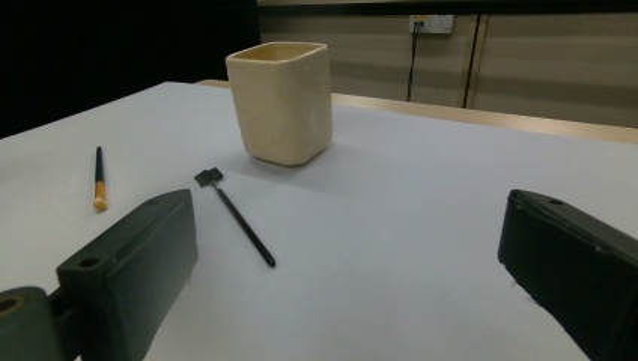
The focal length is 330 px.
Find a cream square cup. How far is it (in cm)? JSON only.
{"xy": [277, 71], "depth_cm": 28.4}
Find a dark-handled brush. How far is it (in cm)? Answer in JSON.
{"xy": [209, 176], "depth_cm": 33.5}
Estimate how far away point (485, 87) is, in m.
1.385
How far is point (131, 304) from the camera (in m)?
0.065
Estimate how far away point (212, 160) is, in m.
0.372
